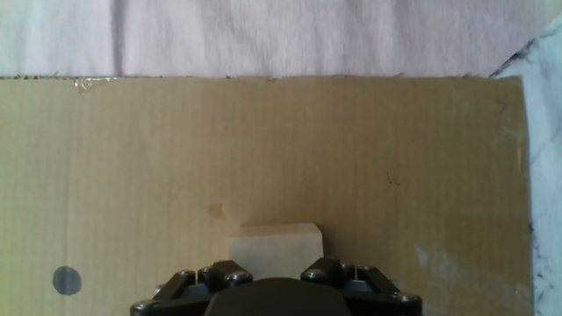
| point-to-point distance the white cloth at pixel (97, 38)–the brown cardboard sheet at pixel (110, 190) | 12.2 centimetres |
